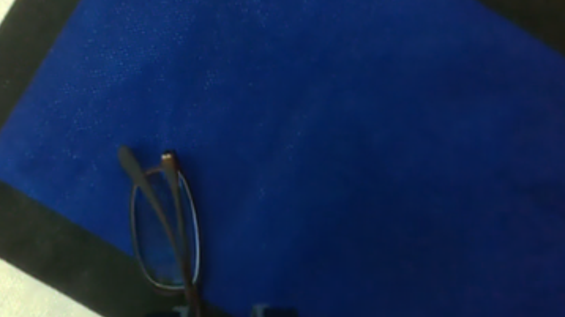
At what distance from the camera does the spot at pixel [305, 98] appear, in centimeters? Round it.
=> 28 cm.
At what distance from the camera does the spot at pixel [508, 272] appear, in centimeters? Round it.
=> 30 cm.
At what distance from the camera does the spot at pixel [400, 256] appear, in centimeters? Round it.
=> 29 cm.
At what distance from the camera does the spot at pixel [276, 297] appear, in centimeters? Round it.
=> 29 cm.
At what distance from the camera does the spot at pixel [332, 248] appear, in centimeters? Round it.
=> 29 cm.
